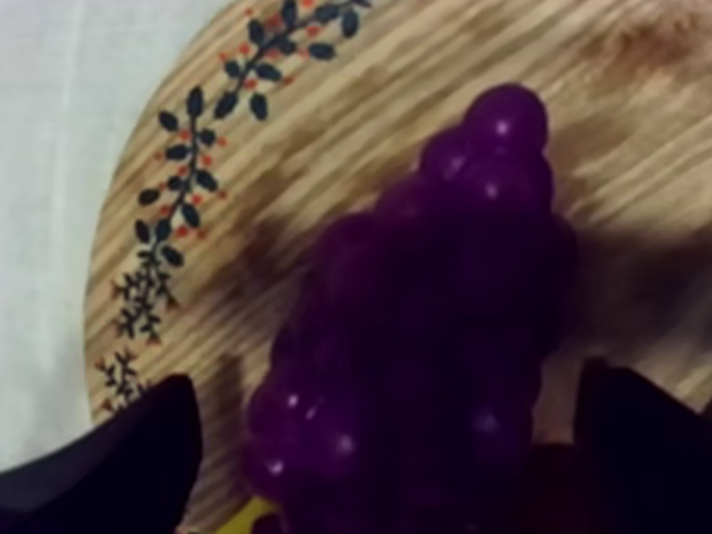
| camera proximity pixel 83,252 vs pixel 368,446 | pixel 368,446 |
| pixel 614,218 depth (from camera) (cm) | 15.4 |
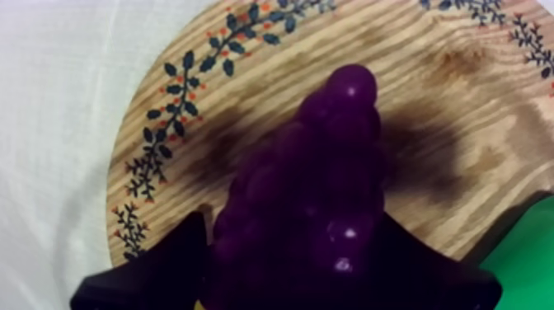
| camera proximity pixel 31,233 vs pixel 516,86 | pixel 516,86 |
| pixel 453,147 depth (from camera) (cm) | 14.0 |
